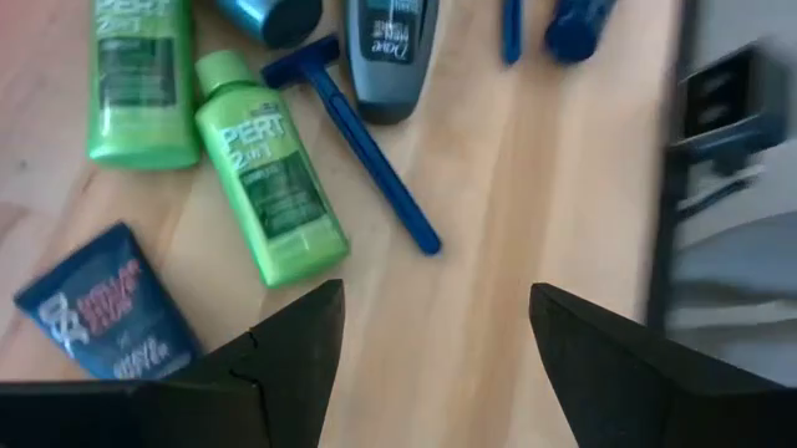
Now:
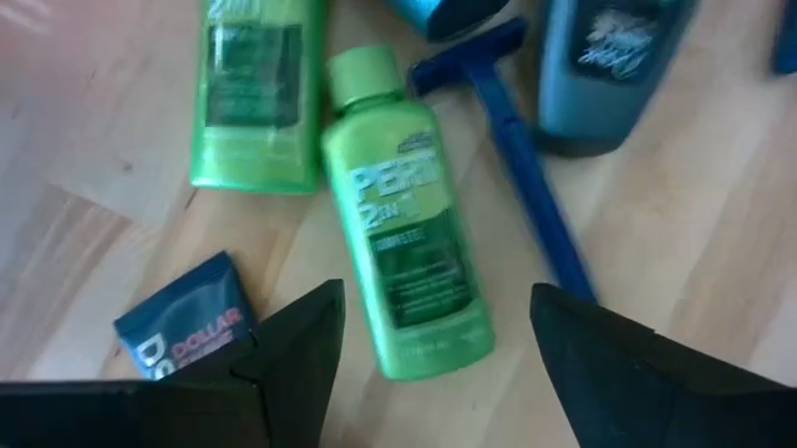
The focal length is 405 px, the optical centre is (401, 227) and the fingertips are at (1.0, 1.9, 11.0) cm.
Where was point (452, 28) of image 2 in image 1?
[283, 36]
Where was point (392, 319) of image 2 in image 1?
[264, 232]
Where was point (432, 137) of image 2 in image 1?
[279, 107]
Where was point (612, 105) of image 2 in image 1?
[400, 78]
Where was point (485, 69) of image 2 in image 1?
[314, 66]
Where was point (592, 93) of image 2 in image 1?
[385, 71]
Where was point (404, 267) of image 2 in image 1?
[268, 193]
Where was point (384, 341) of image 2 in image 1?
[261, 252]
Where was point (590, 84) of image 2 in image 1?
[383, 64]
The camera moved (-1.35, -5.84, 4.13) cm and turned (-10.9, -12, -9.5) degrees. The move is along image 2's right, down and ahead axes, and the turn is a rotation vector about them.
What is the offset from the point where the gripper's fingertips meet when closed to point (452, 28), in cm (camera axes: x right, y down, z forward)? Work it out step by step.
Match in image 1: (283, 36)
Lens distortion: small
With the camera's turn undone = (283, 36) rotated by (10.9, 12, 9.5) degrees = (404, -72)
Disparity in y = -72 - 28 = -100 px
Pixels from centre = -72 - 227 = -299 px
Depth = (focal length × move down - pixels from centre × move ahead) / disparity = (405 × (-5.84) - (-299) × 4.13) / (-100) = (-2365.2 - (-1234.87)) / (-100) = -1130.33 / (-100) = 11.3 cm
Right of the camera = (x - centre x) × depth / focal length = (452 - 401) × 11.3 / 405 = 1.4 cm
Down from the camera = (y - centre y) × depth / focal length = (28 - 227) × 11.3 / 405 = -5.6 cm
From the fingertips = (right, down, depth) - fingertips = (1.4, -5.6, 11.3) - (1.0, 1.9, 11.0) = (0.4, -7.5, 0.3) cm
Is that point where the fingertips would close? no
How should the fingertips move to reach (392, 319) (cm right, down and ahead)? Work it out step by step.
Match in image 1: (264, 232)
Lens distortion: small
With the camera's turn undone = (264, 232) rotated by (10.9, 12, 9.5) degrees = (359, 140)
Disparity in y = 140 - 319 = -179 px
Pixels from centre = 140 - 227 = -87 px
Depth = (focal length × move down - pixels from centre × move ahead) / disparity = (405 × (-5.84) - (-87) × 4.13) / (-179) = (-2365.2 - (-359.31)) / (-179) = -2005.89 / (-179) = 11.2 cm
Right of the camera = (x - centre x) × depth / focal length = (392 - 401) × 11.2 / 405 = -0.2 cm
Down from the camera = (y - centre y) × depth / focal length = (319 - 227) × 11.2 / 405 = 2.5 cm
From the fingertips = (right, down, depth) - fingertips = (-0.2, 2.5, 11.2) - (1.0, 1.9, 11.0) = (-1.2, 0.6, 0.2) cm
Is that point where the fingertips would close? yes
